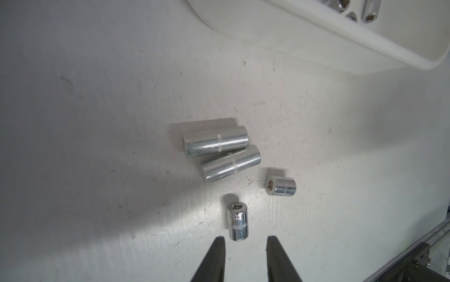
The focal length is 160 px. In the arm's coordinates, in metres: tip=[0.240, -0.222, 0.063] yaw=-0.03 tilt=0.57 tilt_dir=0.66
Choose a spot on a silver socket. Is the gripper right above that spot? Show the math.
Silver socket: pixel (236, 209)
Spot straight below the gripper: (212, 206)
Error right in the image ≈ 0.018 m
Error up in the image ≈ -0.002 m
Image right, in the arm's axes = (cos(yaw), sin(yaw)) = (cos(-0.03), sin(-0.03)) = (1.000, -0.030)
Image up, in the arm's axes = (-sin(yaw), cos(yaw)) = (0.030, 1.000)
Move = error right × image right + error up × image up = 0.018 × (1.000, -0.030) + (-0.002) × (0.030, 1.000) = (0.018, -0.003) m
Goal = tip + move = (0.240, -0.222) + (0.018, -0.003) = (0.258, -0.225) m
Distance to move = √(0.018² + (-0.003)²) = 0.018 m
Lined up (within 0.02 m)? 0.018 < 0.02, so yes
